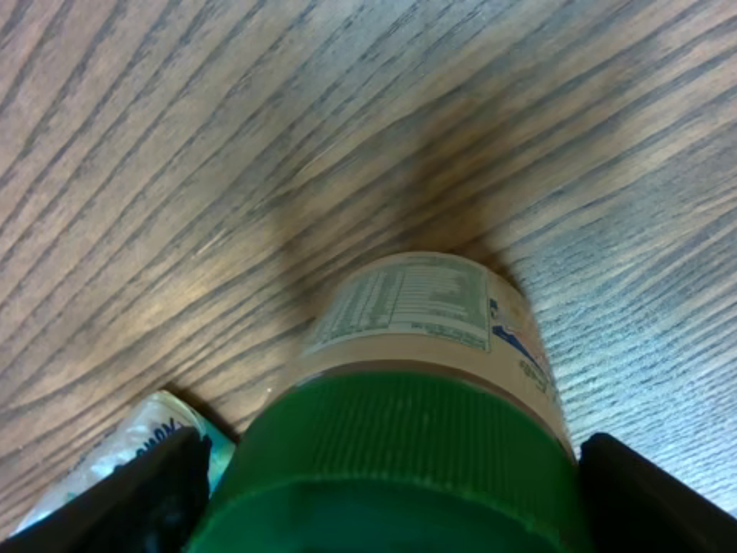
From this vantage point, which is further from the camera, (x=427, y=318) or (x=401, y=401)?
(x=427, y=318)

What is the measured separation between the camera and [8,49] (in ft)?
0.46

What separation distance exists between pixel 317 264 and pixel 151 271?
0.05 metres

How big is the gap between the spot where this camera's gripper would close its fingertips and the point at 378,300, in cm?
3.2

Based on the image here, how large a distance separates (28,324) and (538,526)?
0.18 m

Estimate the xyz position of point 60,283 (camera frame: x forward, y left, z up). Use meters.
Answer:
(0.166, 0.098, -0.002)

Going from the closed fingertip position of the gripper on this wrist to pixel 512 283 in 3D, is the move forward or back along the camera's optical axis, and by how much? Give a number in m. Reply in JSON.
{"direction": "forward", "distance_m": 0.043}

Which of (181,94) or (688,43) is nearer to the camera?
(688,43)

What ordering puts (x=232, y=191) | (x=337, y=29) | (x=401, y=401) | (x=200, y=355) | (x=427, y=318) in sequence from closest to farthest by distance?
(x=401, y=401) < (x=427, y=318) < (x=337, y=29) < (x=232, y=191) < (x=200, y=355)

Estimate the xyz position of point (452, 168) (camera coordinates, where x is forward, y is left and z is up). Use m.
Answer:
(0.129, -0.022, 0.028)

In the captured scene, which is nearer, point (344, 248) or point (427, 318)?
point (427, 318)

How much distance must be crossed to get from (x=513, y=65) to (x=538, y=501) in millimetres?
97

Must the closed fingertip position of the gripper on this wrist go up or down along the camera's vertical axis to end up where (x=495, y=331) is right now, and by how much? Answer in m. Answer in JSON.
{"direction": "up", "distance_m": 0.024}

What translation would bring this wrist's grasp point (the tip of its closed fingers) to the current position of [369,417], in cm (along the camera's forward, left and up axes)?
(-2.4, 0.7, 1.5)

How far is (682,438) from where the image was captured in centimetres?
14.6

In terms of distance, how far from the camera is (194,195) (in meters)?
0.14

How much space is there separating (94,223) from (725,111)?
174 millimetres

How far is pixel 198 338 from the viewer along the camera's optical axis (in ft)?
0.54

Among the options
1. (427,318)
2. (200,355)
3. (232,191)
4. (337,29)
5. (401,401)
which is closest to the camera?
(401,401)

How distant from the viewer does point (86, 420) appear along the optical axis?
187 mm

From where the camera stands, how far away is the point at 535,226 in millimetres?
131

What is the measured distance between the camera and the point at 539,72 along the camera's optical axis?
0.383ft

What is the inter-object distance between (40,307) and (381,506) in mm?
155

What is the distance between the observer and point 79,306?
0.17m

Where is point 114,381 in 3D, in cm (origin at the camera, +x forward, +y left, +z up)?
(17.7, 8.7, -3.6)

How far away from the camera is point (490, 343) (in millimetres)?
92

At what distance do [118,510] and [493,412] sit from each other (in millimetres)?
54
